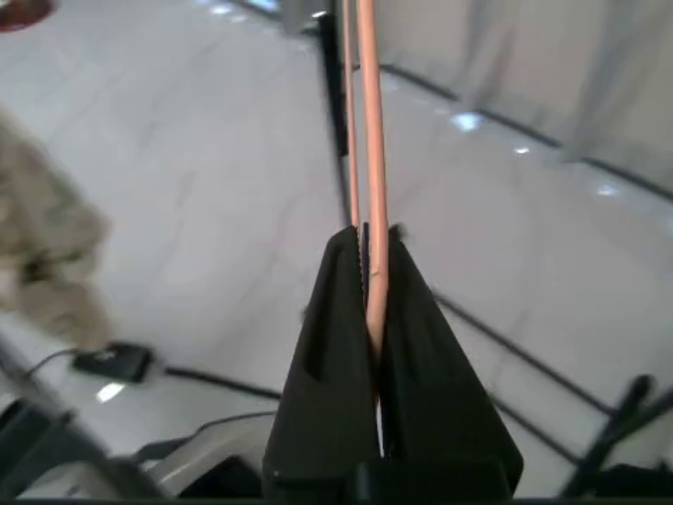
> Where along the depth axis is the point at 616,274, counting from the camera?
Somewhere near 1.24 meters.
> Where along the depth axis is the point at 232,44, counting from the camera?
Somewhere near 2.11 meters.
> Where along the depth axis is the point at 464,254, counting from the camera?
Somewhere near 1.32 meters.
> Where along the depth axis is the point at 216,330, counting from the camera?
Somewhere near 1.25 meters.
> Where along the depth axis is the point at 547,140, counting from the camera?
Somewhere near 1.52 meters.
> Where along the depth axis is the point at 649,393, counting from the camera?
Somewhere near 1.04 meters.
